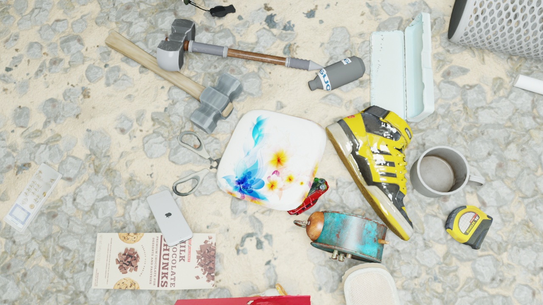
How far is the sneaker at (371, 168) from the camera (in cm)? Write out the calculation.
Edge pixels: (340, 119), (411, 235)
Physical size parallel to the image plane ≈ 23.9 cm
Size in the image = √((411 − 340)² + (235 − 119)²) = 136 px
Focal length ≈ 390 px
Distance from the camera = focal length × physical size ÷ size in the image = 390 × 23.9 ÷ 136 = 68.5 cm
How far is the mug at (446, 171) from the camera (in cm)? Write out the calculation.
Edge pixels: (410, 180), (484, 180)
Physical size parallel to the image plane ≈ 13.0 cm
Size in the image = 484 − 410 = 74 px
Distance from the camera = focal length × physical size ÷ size in the image = 390 × 13.0 ÷ 74 = 68.5 cm
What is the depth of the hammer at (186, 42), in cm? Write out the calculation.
Edge pixels: (158, 65), (321, 66)
Physical size parallel to the image plane ≈ 32.6 cm
Size in the image = √((321 − 158)² + (66 − 65)²) = 163 px
Distance from the camera = focal length × physical size ÷ size in the image = 390 × 32.6 ÷ 163 = 78.0 cm
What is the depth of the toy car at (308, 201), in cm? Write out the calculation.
Edge pixels: (324, 179), (295, 215)
Physical size parallel to the image plane ≈ 8.4 cm
Size in the image = √((324 − 295)² + (215 − 179)²) = 46 px
Distance from the camera = focal length × physical size ÷ size in the image = 390 × 8.4 ÷ 46 = 71.2 cm
